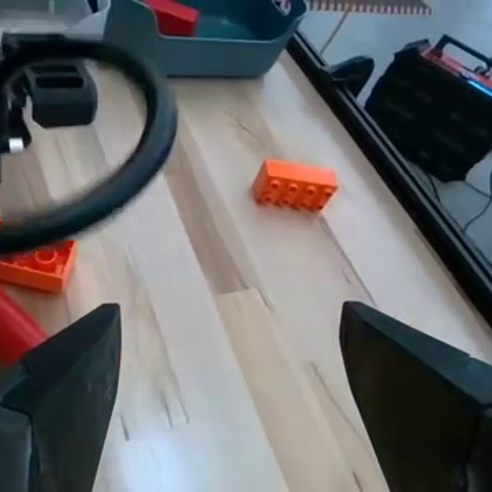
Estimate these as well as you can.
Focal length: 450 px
Tell me the width of the lone orange brick at column 295, row 183 in the real world.
Options: 14.0 cm | 2.1 cm | 7.5 cm | 4.0 cm
4.0 cm
Please, the length of the lone orange brick at column 295, row 183?
Options: 3.5 cm | 6.8 cm
6.8 cm
